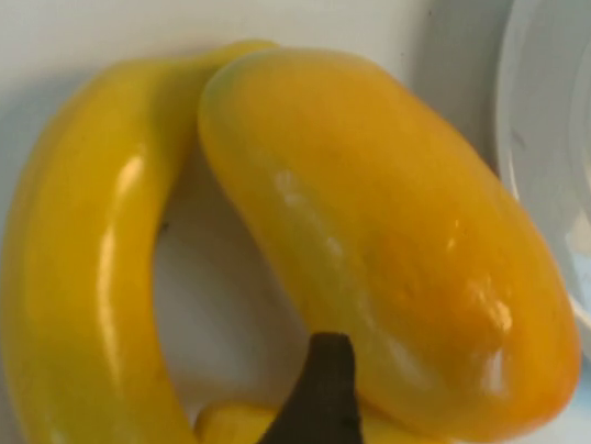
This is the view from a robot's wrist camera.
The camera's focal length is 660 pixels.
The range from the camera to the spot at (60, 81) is 0.189 m.
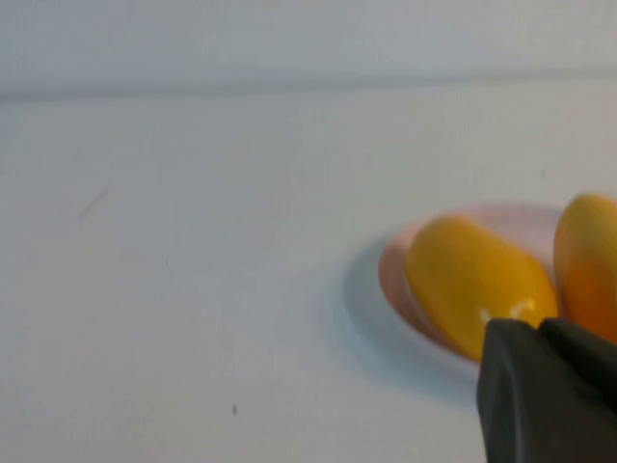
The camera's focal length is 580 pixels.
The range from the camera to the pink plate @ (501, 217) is 0.422 m.
